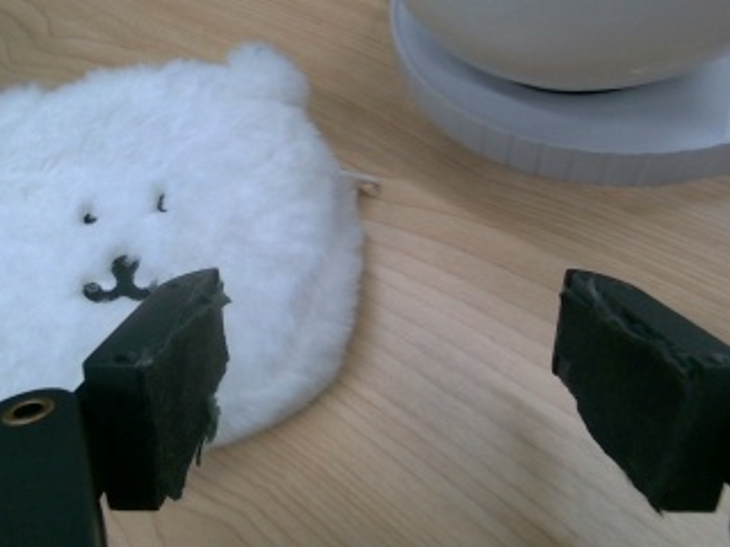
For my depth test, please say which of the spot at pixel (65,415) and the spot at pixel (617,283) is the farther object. the spot at pixel (617,283)
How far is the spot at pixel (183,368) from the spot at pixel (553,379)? 10.4 cm
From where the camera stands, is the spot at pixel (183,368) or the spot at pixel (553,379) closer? the spot at pixel (183,368)
